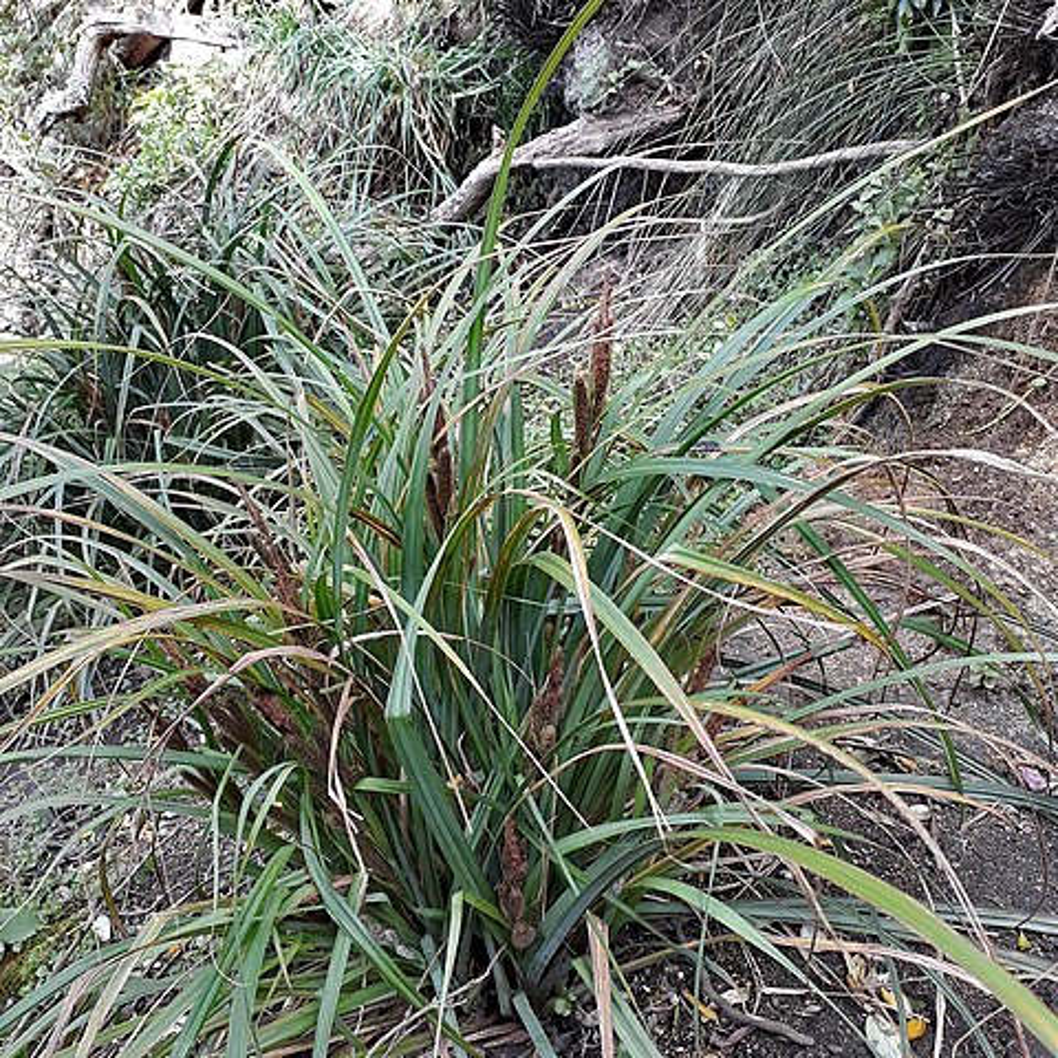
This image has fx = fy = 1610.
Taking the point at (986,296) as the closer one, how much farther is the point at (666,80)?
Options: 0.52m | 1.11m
0.52m
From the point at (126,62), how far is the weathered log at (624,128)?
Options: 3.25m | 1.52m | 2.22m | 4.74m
1.52m
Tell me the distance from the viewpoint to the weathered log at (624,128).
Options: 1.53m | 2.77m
2.77m
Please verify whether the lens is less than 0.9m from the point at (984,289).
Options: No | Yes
No
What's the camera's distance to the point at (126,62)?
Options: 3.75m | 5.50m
3.75m
